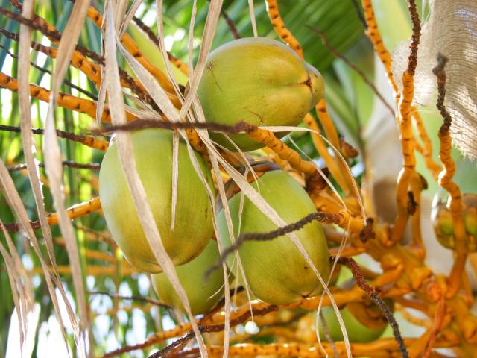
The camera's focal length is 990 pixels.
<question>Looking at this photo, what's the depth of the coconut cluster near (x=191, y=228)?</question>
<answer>1560 millimeters.</answer>
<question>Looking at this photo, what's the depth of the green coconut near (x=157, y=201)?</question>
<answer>1519 millimeters.</answer>
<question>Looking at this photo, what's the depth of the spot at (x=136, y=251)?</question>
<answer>1553 millimeters.</answer>
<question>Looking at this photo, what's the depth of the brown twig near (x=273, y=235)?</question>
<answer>1352 millimeters.</answer>
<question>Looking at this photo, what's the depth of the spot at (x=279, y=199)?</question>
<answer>1678 millimeters.</answer>
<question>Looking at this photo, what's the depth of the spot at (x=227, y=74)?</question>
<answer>1640 millimeters.</answer>
